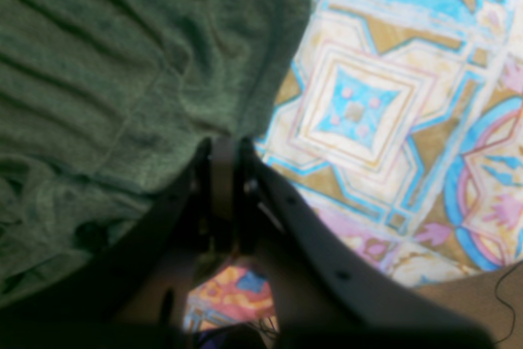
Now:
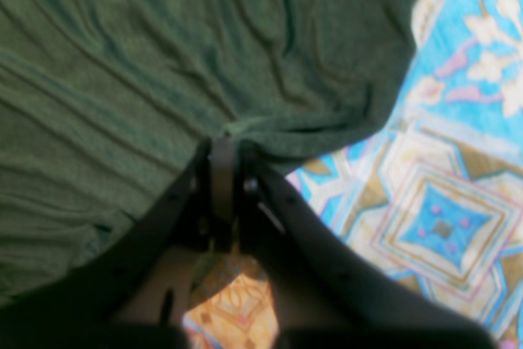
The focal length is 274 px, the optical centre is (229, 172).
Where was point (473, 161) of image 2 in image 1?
[380, 33]
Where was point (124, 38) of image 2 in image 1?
out of view
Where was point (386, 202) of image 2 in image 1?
[300, 93]
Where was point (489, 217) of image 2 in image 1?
[398, 92]
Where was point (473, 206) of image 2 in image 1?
[382, 83]
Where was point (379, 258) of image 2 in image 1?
[297, 154]
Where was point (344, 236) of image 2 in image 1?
[262, 137]
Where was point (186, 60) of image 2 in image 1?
out of view
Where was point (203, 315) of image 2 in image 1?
hidden
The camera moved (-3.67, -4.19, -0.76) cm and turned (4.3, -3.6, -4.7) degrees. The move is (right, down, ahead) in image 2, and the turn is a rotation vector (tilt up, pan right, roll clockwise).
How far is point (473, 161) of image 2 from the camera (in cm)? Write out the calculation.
Same point in image 1: (380, 33)
Lens distortion: small
With the camera's turn undone = (380, 33) rotated by (-4.3, 3.6, 4.7) degrees = (408, 67)
Shift in y = 67 - 161 = -94 px
Pixels from centre = 67 - 172 = -105 px
Depth = (focal length * move down - pixels from centre * move ahead) / shift = (274 * (-4.19) - (-105) * (-0.76)) / (-94) = (-1148.06 - 79.8) / (-94) = -1227.86 / (-94) = 13.1 cm
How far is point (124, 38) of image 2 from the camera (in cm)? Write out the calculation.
Same point in image 1: out of view, so can't triangulate
Estimated depth: about 20.0 cm
